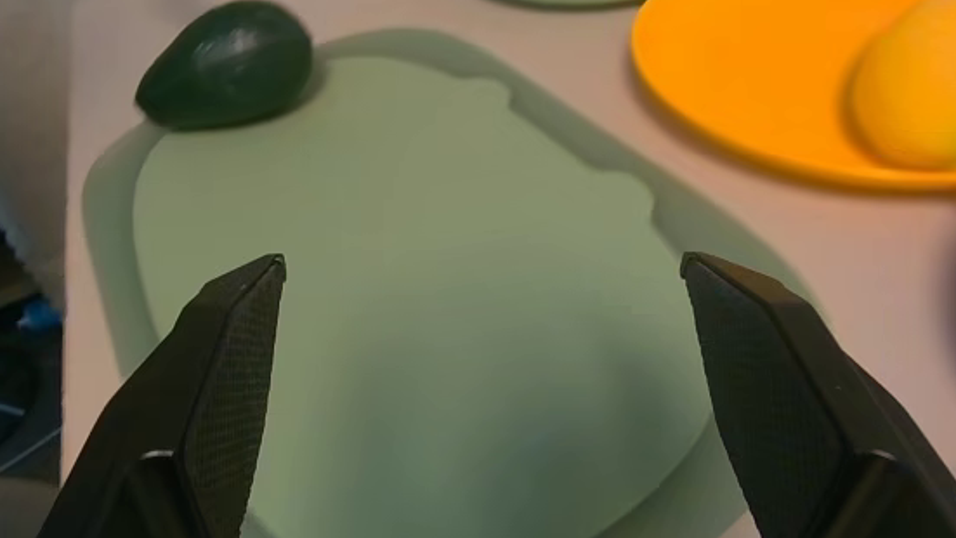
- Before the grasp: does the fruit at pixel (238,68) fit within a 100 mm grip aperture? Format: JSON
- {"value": true}
